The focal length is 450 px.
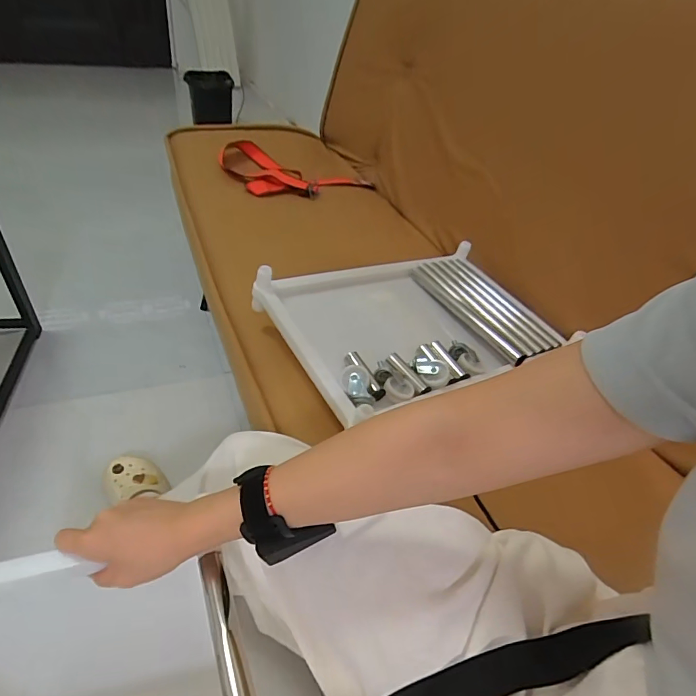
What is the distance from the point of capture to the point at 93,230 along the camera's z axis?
136.9 centimetres

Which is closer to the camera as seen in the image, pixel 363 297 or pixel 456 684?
pixel 456 684

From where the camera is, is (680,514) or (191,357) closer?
(680,514)

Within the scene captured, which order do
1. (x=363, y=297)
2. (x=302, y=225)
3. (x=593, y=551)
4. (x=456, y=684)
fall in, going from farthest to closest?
1. (x=302, y=225)
2. (x=363, y=297)
3. (x=593, y=551)
4. (x=456, y=684)

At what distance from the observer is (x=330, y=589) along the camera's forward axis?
380 millimetres

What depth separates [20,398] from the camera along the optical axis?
97.8 cm

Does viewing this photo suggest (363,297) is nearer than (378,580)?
No

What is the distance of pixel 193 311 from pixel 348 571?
1.099 meters

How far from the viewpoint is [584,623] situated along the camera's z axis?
0.332 metres

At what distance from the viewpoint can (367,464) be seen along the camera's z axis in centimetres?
29.7

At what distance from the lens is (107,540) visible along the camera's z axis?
33.5 centimetres

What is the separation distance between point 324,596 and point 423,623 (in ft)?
0.285

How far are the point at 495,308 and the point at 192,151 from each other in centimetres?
101.2

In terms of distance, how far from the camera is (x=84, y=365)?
1073 mm

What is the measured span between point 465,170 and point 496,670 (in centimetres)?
110.1

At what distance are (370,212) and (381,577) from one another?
38.41 inches

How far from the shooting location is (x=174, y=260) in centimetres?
147.3

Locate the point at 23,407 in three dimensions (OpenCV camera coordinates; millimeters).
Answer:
(-738, 134, 971)

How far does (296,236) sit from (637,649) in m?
1.002

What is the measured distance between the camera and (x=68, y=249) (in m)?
1.350

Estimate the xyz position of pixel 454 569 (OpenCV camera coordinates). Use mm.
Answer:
(90, 189, 378)

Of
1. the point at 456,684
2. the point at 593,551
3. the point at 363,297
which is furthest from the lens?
the point at 363,297

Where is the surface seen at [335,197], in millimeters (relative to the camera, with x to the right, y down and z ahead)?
(-35, -378, 1182)
